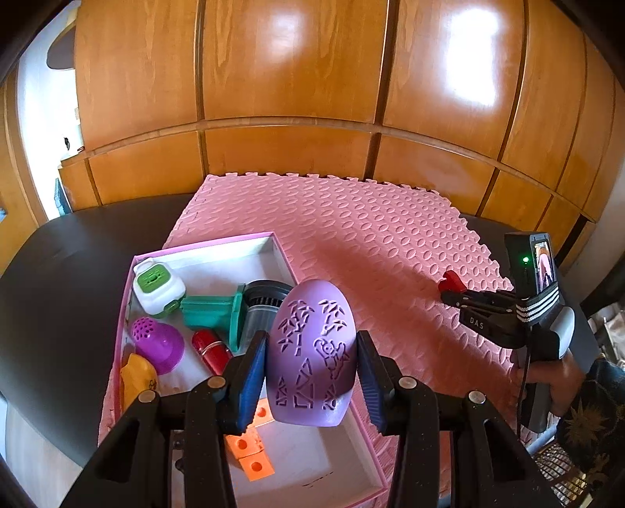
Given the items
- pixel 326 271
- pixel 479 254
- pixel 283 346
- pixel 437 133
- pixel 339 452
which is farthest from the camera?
pixel 437 133

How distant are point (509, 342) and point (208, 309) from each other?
27.5cm

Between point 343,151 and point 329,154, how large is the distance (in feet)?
0.104

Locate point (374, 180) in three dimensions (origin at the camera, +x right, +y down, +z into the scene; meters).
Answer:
(0.152, -0.221, 0.534)

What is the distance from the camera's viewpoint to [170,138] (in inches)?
16.38

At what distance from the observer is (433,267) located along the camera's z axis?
1.095 feet

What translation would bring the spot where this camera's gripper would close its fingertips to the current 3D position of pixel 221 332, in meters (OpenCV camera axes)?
(-0.081, 0.020, 0.073)

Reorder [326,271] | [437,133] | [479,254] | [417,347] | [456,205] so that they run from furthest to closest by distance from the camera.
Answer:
1. [456,205]
2. [437,133]
3. [479,254]
4. [326,271]
5. [417,347]

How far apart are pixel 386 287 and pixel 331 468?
0.722 ft

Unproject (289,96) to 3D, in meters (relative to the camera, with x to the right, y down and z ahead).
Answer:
(-0.043, -0.354, 0.387)

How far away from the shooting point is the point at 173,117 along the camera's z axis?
0.381 metres

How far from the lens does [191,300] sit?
0.663 ft

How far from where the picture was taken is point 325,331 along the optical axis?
10.2cm

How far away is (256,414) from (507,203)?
0.853 m

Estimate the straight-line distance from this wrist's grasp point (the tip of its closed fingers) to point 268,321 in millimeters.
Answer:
69

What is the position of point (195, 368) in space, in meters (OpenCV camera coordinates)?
(-0.107, 0.088, 0.192)

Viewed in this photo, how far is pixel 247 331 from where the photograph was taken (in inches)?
7.35

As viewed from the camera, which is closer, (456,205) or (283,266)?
(283,266)

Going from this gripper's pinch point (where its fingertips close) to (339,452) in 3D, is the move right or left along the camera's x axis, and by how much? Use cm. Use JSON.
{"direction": "right", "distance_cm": 2.3}

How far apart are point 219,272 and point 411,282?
0.250m

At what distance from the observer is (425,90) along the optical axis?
36.6 centimetres

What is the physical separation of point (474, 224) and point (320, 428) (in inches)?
21.99

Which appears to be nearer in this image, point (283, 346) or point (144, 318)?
point (283, 346)

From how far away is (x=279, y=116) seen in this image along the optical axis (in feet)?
1.378

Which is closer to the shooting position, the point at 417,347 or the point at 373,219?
the point at 417,347

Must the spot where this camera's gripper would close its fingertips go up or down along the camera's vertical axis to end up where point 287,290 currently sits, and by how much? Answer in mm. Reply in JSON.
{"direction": "up", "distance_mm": 20}

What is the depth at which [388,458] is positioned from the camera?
0.152 metres
